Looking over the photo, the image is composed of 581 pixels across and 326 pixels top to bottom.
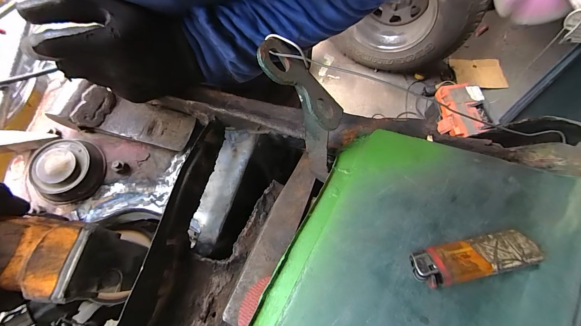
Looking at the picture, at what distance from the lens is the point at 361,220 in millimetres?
201

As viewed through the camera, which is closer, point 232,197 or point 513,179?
point 513,179

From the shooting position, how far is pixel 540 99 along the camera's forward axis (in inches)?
42.60

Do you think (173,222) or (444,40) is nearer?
(173,222)

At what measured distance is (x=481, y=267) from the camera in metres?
0.172

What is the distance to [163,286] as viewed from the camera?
10.28 inches

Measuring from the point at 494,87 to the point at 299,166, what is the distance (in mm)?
1540

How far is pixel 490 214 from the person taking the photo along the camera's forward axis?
19.6cm

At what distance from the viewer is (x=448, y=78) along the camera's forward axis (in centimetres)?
143.0

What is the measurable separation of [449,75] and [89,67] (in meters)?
1.640

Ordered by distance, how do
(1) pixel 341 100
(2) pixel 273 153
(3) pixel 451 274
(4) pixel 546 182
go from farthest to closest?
(1) pixel 341 100, (2) pixel 273 153, (4) pixel 546 182, (3) pixel 451 274

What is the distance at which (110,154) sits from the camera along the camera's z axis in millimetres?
324

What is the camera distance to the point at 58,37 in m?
0.226

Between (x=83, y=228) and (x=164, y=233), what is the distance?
0.067m

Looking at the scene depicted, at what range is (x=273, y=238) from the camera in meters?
0.327

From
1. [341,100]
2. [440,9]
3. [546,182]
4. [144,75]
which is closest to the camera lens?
[546,182]

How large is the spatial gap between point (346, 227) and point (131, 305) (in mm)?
192

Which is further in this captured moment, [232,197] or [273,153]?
[273,153]

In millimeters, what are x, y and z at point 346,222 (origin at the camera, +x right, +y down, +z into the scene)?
(43, 46, 201)

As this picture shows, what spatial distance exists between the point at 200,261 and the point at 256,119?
0.173 metres

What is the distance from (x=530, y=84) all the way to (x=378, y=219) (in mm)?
1574

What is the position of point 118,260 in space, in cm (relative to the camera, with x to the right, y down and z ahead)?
(-16.8, 9.5, 25.6)

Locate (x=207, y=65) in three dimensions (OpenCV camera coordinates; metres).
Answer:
(-0.096, -0.113, 0.303)
